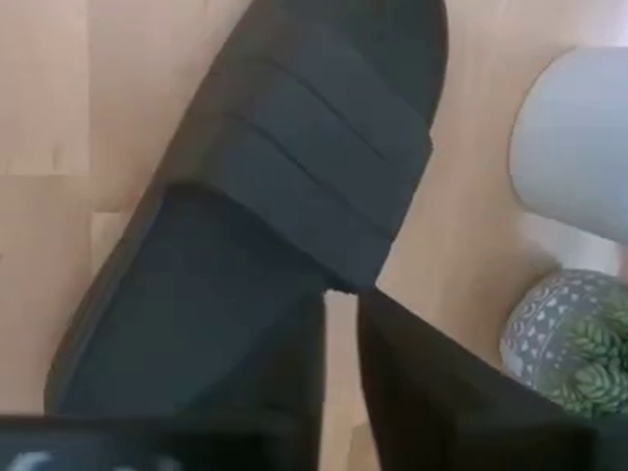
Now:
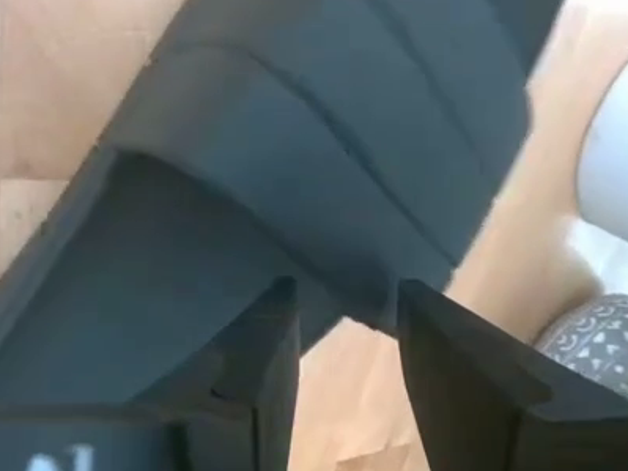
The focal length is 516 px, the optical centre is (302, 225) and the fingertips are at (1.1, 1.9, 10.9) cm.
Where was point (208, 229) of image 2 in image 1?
[228, 232]
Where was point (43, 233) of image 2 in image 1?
[123, 243]
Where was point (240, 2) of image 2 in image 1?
[231, 93]
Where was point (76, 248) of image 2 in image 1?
[142, 257]
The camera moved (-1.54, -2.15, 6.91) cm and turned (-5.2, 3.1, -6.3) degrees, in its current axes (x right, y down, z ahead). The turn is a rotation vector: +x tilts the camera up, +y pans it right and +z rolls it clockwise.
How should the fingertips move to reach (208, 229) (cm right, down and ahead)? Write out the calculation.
Same point in image 1: (228, 232)
Lens distortion: small
Without the rotation = (228, 232) rotated by (5.2, -3.1, 6.3) degrees = (201, 175)
Disparity in y = 175 - 229 = -54 px
Pixels from centre = 175 - 225 = -50 px
Depth = (focal length * move down - pixels from centre * move ahead) / disparity = (516 * (-2.15) - (-50) * 6.91) / (-54) = (-1109.4 - (-345.5)) / (-54) = -763.9 / (-54) = 14.1 cm
Right of the camera = (x - centre x) * depth / focal length = (208 - 302) * 14.1 / 516 = -2.6 cm
Down from the camera = (y - centre y) * depth / focal length = (229 - 225) * 14.1 / 516 = 0.1 cm
Offset = (right, down, depth) - fingertips = (-2.6, 0.1, 14.1) - (1.1, 1.9, 10.9) = (-3.7, -1.8, 3.2) cm
Between the fingers? no
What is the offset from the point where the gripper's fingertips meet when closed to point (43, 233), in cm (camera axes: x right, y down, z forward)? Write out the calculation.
Same point in image 1: (123, 243)
Lens distortion: small
Without the rotation = (123, 243) rotated by (5.2, -3.1, 6.3) degrees = (92, 174)
Disparity in y = 174 - 233 = -59 px
Pixels from centre = 174 - 225 = -51 px
Depth = (focal length * move down - pixels from centre * move ahead) / disparity = (516 * (-2.15) - (-51) * 6.91) / (-59) = (-1109.4 - (-352.41)) / (-59) = -756.99 / (-59) = 12.8 cm
Right of the camera = (x - centre x) * depth / focal length = (43 - 302) * 12.8 / 516 = -6.4 cm
Down from the camera = (y - centre y) * depth / focal length = (233 - 225) * 12.8 / 516 = 0.2 cm
Offset = (right, down, depth) - fingertips = (-6.4, 0.2, 12.8) - (1.1, 1.9, 10.9) = (-7.5, -1.7, 1.9) cm
Between the fingers? no
